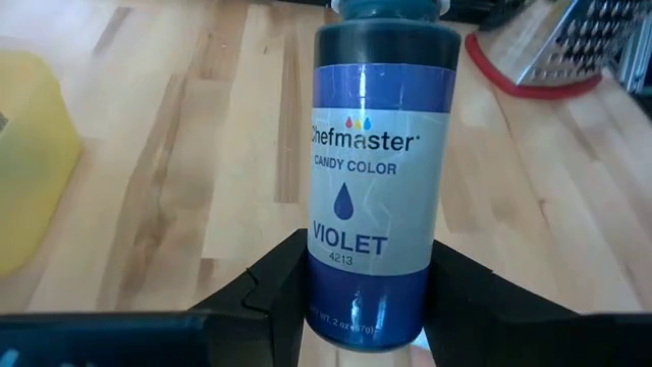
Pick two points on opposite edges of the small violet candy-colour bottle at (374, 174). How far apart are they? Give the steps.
Physical size ≈ 3.1 cm
Opposite edges: (311, 172), (440, 177)
Size in the image = sqrt((440 - 311)^2 + (177 - 172)^2) = 129 px
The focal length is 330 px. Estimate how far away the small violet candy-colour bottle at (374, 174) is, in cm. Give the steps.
Distance = focal length * physical size / size in the image = 330 * 3.1 / 129 = 7.9 cm
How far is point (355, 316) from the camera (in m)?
0.081
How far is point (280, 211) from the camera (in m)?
0.241
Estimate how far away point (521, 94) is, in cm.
35.7
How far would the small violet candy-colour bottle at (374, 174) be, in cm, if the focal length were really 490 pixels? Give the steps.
Distance = focal length * physical size / size in the image = 490 * 3.1 / 129 = 11.8 cm
